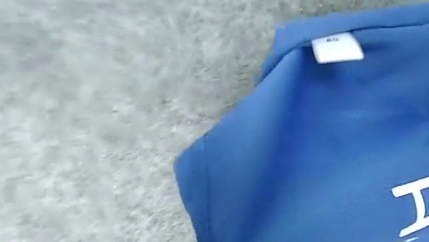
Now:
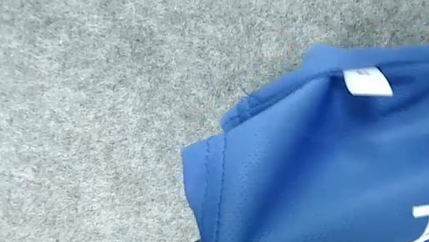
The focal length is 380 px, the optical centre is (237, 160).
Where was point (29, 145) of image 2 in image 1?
out of view
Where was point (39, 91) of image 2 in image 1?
out of view
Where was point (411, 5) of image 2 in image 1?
out of view
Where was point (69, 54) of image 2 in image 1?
out of view
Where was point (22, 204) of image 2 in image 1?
out of view
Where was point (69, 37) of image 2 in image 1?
out of view
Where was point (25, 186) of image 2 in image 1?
out of view
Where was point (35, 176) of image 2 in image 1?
out of view
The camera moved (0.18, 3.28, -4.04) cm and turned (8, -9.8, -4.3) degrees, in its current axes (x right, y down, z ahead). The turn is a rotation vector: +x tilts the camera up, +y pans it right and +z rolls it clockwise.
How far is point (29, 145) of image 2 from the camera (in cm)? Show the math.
Match in image 1: out of view, so can't triangulate
Depth by eye ≈ 21.0 cm
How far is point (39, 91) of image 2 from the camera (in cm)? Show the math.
Match in image 1: out of view, so can't triangulate
Depth by eye ≈ 19.9 cm
